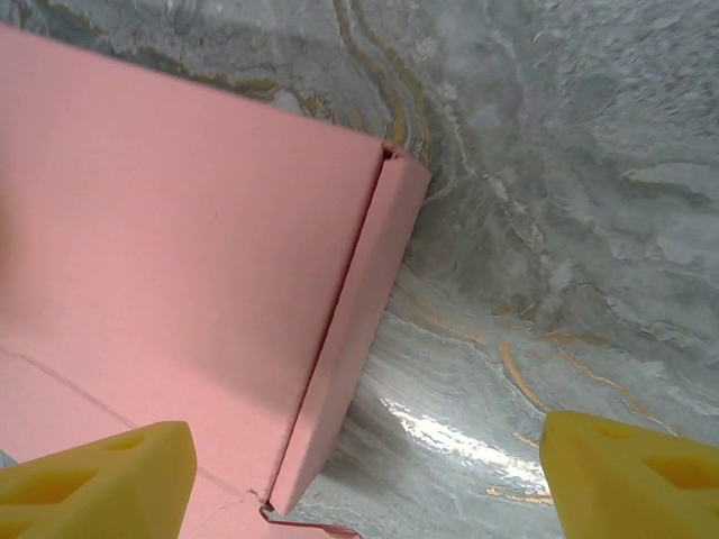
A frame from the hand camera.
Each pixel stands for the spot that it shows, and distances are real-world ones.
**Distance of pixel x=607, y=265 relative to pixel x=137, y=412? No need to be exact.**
Best guess: 14 centimetres.

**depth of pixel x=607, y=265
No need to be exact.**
Estimated at 13 centimetres.

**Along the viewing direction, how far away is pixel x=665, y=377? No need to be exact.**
Roughly 12 centimetres.

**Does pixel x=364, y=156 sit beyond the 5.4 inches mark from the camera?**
nope

